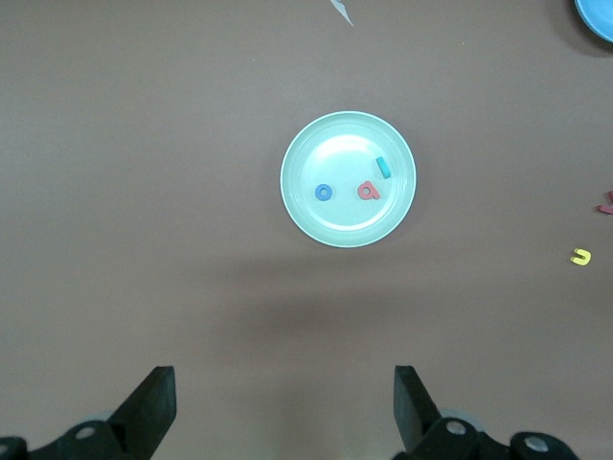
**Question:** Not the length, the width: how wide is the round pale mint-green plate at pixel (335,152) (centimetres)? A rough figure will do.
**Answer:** roughly 20 centimetres

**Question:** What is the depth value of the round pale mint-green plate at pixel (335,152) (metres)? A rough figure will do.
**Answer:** It's 0.55 metres away.

